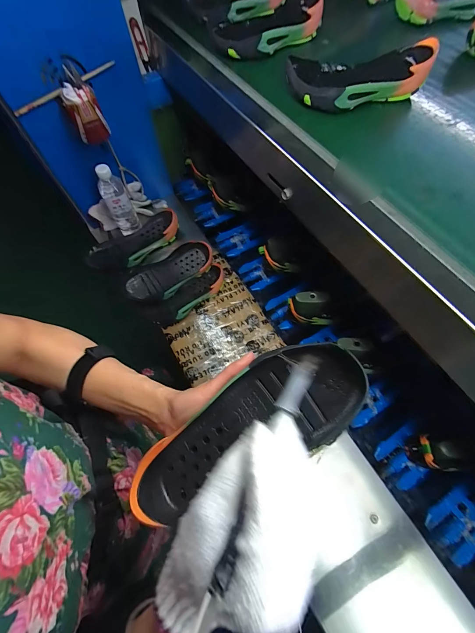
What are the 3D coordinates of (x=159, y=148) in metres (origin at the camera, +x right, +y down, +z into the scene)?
(-0.231, -0.495, 0.811)

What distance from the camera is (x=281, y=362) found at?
268 mm

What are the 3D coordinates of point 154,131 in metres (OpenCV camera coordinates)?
(-0.228, -0.510, 0.760)

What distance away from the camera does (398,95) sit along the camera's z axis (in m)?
0.440

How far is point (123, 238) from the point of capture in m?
0.788

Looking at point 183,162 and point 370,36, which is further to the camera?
point 183,162

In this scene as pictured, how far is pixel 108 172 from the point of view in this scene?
0.656 meters

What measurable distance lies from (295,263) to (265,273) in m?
0.104

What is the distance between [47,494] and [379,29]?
953mm

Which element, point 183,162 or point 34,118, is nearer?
point 34,118

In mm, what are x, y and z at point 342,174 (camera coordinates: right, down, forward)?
(146, -199, 385)

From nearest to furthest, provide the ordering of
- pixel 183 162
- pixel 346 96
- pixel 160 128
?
1. pixel 346 96
2. pixel 160 128
3. pixel 183 162

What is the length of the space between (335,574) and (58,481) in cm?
121.9

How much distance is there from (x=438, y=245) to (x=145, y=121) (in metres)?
0.756

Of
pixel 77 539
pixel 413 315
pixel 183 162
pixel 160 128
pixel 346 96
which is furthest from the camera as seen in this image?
pixel 183 162

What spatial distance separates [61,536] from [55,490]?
3.1cm

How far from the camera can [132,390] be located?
31.3cm

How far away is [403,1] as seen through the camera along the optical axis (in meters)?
0.539

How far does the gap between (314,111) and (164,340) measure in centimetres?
54.9

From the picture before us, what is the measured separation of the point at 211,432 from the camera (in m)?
0.278

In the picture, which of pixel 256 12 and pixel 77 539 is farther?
pixel 256 12

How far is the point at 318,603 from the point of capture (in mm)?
953

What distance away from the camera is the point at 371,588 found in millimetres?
901
